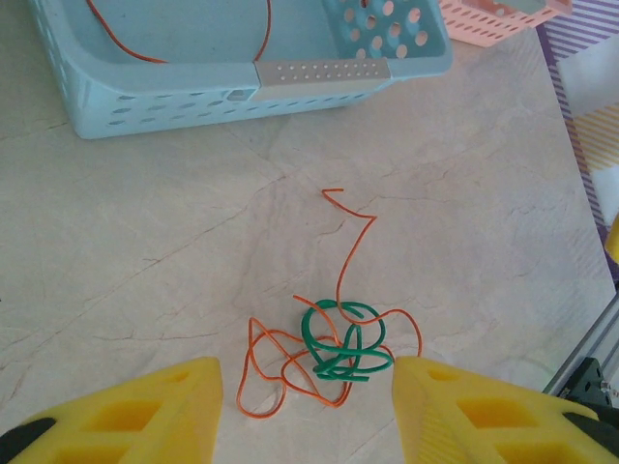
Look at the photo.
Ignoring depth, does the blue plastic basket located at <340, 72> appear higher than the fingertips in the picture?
yes
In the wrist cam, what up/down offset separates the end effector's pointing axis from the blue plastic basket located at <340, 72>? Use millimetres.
63 mm up
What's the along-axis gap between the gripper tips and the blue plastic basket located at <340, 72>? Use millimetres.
118 mm
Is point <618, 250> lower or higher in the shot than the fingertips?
higher
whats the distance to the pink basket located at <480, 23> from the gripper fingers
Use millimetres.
388 mm
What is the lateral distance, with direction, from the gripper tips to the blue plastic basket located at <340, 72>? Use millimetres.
16 mm to the right
